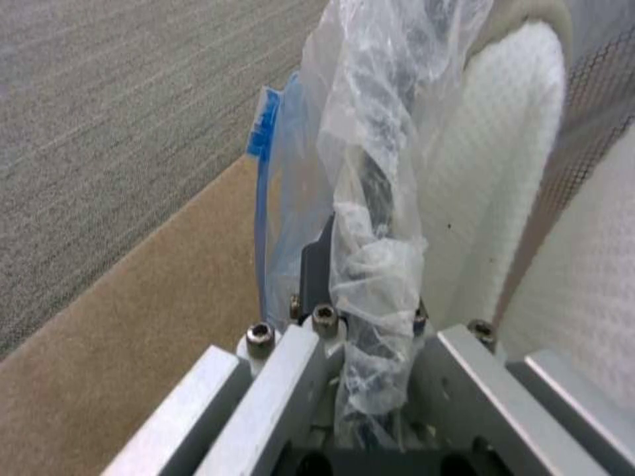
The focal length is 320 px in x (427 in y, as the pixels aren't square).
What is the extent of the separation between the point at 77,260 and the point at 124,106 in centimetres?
28.4

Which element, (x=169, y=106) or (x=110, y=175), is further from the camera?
(x=169, y=106)

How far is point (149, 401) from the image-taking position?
394 mm

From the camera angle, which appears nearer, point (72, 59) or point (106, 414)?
point (106, 414)

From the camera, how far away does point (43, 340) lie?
0.41 meters

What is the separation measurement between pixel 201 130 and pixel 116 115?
0.16 m

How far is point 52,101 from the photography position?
61.1cm

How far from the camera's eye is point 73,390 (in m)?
0.38

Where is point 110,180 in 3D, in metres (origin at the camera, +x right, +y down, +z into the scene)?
(-0.353, -0.074, 0.548)

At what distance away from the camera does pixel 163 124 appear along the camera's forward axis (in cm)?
63.5

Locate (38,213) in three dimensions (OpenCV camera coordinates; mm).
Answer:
(-428, -29, 492)

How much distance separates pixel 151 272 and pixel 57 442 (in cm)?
18.4

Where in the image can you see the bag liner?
(370, 199)

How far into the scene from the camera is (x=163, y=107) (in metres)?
0.66

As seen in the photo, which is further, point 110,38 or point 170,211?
point 110,38

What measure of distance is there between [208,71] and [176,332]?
1.632ft

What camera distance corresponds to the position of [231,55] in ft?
2.60

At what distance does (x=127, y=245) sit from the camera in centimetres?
49.5
